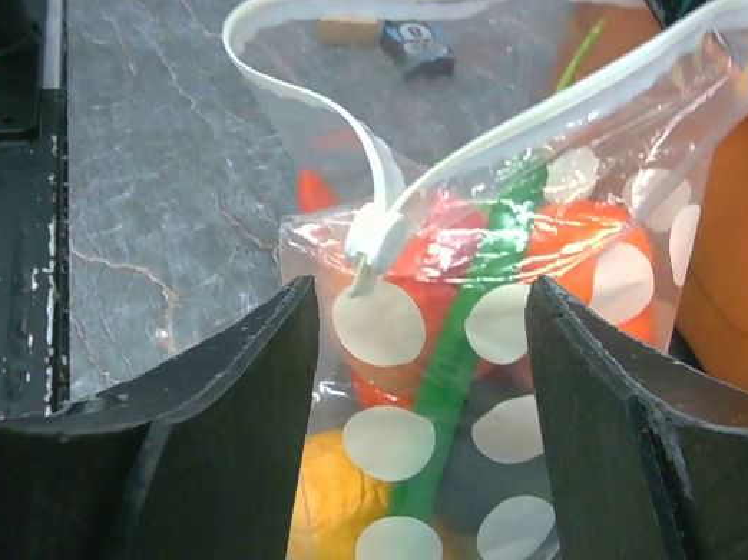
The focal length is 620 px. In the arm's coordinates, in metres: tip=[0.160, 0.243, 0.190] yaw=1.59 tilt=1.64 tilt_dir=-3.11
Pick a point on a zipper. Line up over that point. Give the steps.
Zipper: at (386, 191)
Spot straight below the gripper: (391, 364)
Offset right in the image ≈ -0.012 m
Offset up in the image ≈ 0.025 m
Image right, in the arm's axes = (cos(yaw), sin(yaw)) = (cos(1.59), sin(1.59)) = (-0.019, 1.000)
Image up, in the arm's axes = (-sin(yaw), cos(yaw)) = (-1.000, -0.019)
Move = offset right × image right + offset up × image up = -0.012 × (-0.019, 1.000) + 0.025 × (-1.000, -0.019) = (-0.025, -0.012) m
Target = tip + move = (0.160, 0.243) + (-0.025, -0.012) = (0.135, 0.231) m
Length of the move = √((-0.025)² + (-0.012)²) = 0.028 m
Lined up to begin with (within 0.02 m)? 0.028 ≥ 0.02, so no
